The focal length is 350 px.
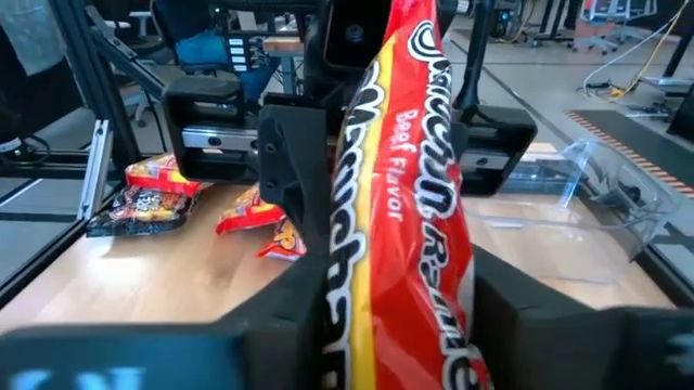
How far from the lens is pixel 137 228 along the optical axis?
0.454 m

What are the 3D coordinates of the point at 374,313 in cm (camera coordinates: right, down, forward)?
(0.6, 2.2, 6.6)

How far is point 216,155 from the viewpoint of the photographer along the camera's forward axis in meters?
0.195

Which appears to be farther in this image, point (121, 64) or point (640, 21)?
point (640, 21)

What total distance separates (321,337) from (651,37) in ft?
16.136

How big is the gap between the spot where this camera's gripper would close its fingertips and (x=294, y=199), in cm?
7.3

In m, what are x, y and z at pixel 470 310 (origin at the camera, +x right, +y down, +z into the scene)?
(0.026, 0.024, 0.073)

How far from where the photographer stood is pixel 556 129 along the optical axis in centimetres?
274.5

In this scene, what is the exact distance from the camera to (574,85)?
364.3 centimetres

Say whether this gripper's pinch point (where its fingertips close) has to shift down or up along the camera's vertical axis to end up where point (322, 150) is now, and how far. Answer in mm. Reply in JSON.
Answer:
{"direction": "up", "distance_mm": 38}

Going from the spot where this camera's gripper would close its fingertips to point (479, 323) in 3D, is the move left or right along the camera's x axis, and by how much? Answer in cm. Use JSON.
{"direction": "right", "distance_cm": 1.9}

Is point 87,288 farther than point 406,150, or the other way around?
point 87,288

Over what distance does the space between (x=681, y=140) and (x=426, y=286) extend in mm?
3545

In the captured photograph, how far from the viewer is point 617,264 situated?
41.9 centimetres

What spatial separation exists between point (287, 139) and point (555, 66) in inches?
197.86

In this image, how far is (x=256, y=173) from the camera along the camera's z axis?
0.198m

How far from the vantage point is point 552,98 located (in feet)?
11.029

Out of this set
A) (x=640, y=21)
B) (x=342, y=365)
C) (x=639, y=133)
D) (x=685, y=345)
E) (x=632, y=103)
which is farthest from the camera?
(x=640, y=21)

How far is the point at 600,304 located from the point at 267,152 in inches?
15.58

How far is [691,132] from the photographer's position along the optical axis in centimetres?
257.9

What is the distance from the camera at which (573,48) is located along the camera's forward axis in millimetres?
4497

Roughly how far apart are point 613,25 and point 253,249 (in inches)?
196.98

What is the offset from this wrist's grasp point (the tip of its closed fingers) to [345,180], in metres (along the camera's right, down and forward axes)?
(-0.010, -0.022, -0.026)

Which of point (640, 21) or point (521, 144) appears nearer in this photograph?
point (521, 144)

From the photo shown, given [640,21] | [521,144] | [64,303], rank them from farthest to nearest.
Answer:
[640,21] > [64,303] > [521,144]

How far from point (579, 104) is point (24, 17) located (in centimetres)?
446.3

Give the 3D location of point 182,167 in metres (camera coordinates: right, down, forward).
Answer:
(-0.085, -0.014, 0.183)
